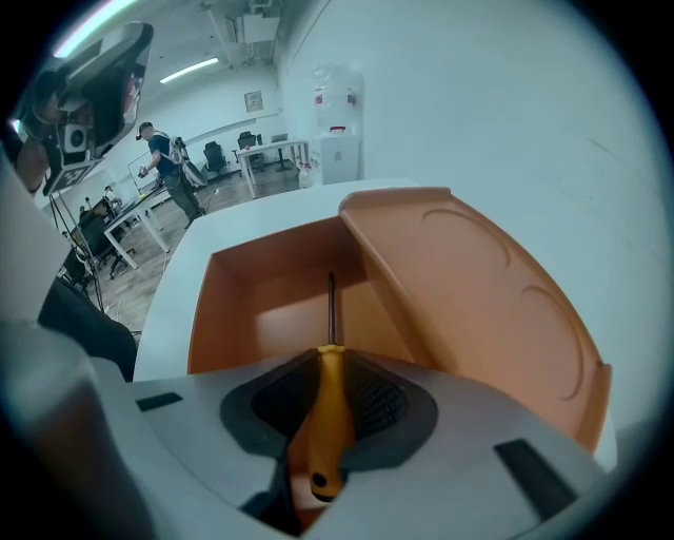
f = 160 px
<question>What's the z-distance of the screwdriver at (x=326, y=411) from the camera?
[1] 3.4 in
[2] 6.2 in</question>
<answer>1</answer>
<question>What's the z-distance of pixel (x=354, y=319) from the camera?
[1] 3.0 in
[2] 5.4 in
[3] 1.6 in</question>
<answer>2</answer>
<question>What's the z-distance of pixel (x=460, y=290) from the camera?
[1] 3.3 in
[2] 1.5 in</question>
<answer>1</answer>
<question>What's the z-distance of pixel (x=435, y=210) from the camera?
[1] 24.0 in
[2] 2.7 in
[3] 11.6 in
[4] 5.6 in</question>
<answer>4</answer>
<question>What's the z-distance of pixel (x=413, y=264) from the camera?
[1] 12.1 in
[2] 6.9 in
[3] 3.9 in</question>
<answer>3</answer>
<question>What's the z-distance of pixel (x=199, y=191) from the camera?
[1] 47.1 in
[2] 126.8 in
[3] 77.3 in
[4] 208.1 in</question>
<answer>2</answer>
